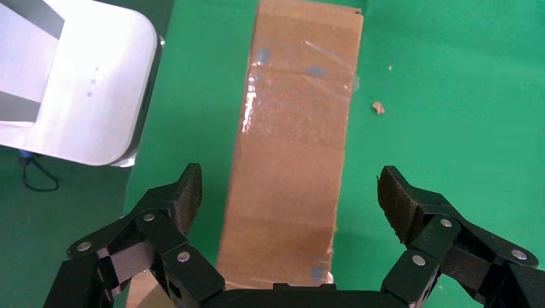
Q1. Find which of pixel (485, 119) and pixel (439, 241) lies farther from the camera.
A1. pixel (485, 119)

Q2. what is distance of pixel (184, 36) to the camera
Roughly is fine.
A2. ~43 cm

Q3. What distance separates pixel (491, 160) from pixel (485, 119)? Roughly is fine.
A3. ~6 cm

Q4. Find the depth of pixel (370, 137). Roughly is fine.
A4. ~40 cm

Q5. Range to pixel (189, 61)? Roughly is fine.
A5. ~42 cm

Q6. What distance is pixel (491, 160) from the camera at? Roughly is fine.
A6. ~39 cm

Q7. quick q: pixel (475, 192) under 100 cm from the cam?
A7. yes

